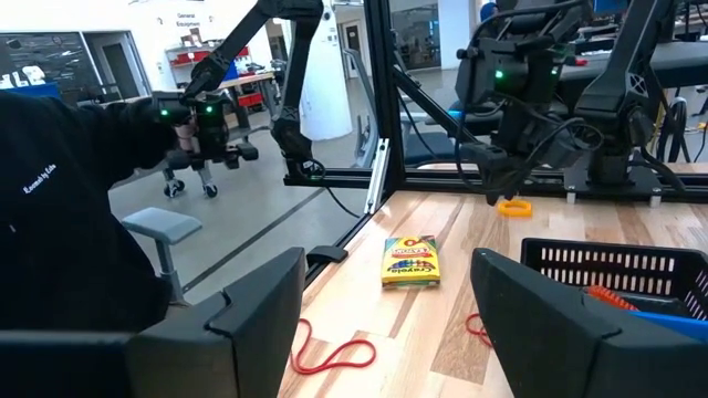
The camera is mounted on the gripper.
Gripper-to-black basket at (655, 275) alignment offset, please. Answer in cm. Just 28.8 centimetres to the right and 13.9 centimetres down.
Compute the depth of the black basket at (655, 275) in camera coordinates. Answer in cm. Somewhere near 35.3 centimetres.
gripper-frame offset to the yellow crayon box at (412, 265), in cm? 6.3 centimetres to the right, 18.7 centimetres down and 30.7 centimetres forward in the hand's frame.
